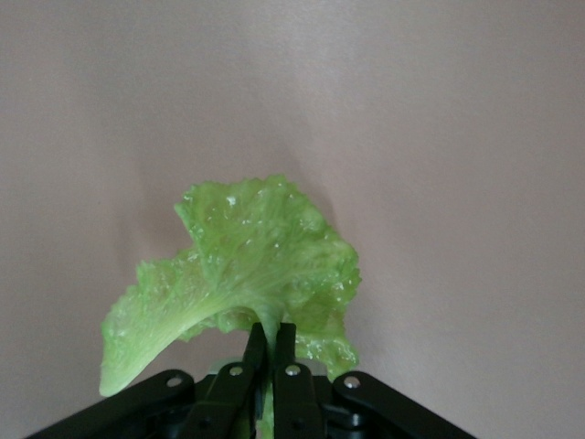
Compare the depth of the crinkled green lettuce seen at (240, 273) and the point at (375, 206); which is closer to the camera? crinkled green lettuce seen at (240, 273)
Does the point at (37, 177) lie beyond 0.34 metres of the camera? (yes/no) No
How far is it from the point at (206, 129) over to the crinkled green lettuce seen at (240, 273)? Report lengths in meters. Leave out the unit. 0.105
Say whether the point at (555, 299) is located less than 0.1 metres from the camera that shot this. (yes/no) No
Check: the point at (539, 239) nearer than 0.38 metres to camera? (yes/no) Yes
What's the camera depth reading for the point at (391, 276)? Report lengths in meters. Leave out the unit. 0.231
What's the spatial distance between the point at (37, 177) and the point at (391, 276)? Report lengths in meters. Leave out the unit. 0.236
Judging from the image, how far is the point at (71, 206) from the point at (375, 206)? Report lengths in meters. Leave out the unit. 0.194
